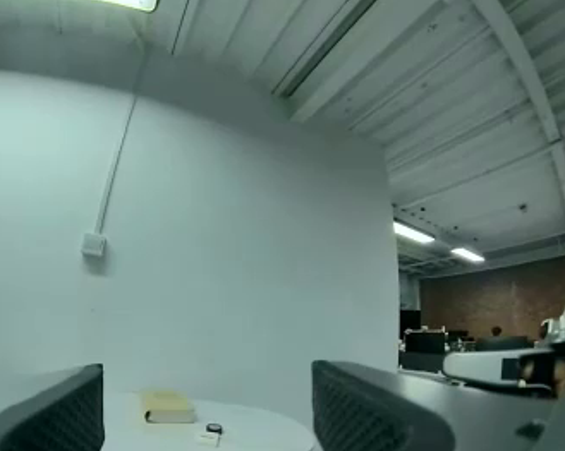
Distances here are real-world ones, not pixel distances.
### How much is the distance from the spot at pixel (66,72) to the spot at pixel (88,210)? Tell me briefly.
I get 0.84 m.

### Which of the two, the spot at pixel (206,187) or the spot at pixel (423,119), is further from the camera? Tell me briefly.
The spot at pixel (423,119) lies farther out.

### How far back from the lens is the spot at pixel (395,180)? Tell me briefly.
That's 2.86 m.

### From the camera, how far is the spot at pixel (66,72)? Tell me briefly.
Roughly 0.96 m from the viewpoint.

### The spot at pixel (301,266) is how far from the camera? Tell me briefly.
About 1.44 m.

### Find the distance between the spot at pixel (127,196) and the camera. Tell me briefly.
Roughly 1.01 m.

